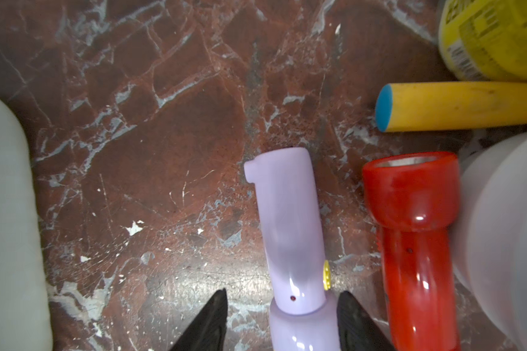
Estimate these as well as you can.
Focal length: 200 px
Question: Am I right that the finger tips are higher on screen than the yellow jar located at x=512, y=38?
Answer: no

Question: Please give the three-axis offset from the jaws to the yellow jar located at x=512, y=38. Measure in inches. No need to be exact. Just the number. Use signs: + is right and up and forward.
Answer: [4, 4, 2]

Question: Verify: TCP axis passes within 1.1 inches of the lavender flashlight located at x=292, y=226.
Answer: yes

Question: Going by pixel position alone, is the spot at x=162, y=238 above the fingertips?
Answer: yes

